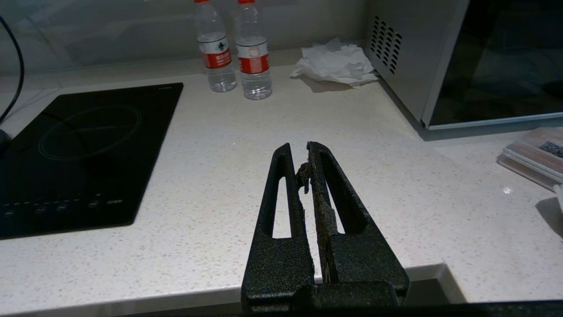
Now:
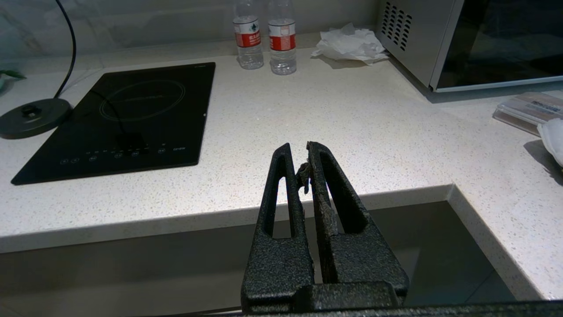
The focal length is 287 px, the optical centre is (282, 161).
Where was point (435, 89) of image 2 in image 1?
[428, 125]
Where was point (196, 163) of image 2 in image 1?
[131, 222]
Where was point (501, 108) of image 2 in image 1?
[507, 153]
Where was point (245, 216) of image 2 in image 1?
[178, 303]
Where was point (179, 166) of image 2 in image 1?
[110, 227]
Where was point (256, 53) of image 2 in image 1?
[228, 72]
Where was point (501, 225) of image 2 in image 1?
out of view
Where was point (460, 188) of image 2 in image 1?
[452, 271]
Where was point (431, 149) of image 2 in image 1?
[419, 209]
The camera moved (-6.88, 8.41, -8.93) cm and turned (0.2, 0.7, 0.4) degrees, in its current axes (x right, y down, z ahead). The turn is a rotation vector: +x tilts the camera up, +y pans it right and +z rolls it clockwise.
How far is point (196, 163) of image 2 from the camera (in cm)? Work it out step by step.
In image 1: (131, 222)
Lens distortion: small
Without the rotation = (131, 222) rotated by (-0.2, -0.7, -0.4) degrees = (127, 225)
Parallax in x = 127 - 196 = -69 px
Pixels from centre = 127 - 282 = -155 px
Depth = (focal length * move right - pixels from centre * move ahead) / parallax = (287 * (-6.88) - (-155) * (-8.93)) / (-69) = (-1974.56 - 1384.15) / (-69) = -3358.71 / (-69) = 48.7 cm
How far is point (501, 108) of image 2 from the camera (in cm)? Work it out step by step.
In image 1: (507, 153)
Lens distortion: small
Without the rotation = (507, 153) rotated by (-0.2, -0.7, -0.4) degrees = (501, 153)
Parallax in y = 153 - 108 = 45 px
Pixels from centre = 153 - 161 = -8 px
Depth = (focal length * move down - pixels from centre * move ahead) / parallax = (287 * 8.41 - (-8) * (-8.93)) / 45 = (2413.67 - 71.44) / 45 = 2342.23 / 45 = 52.0 cm
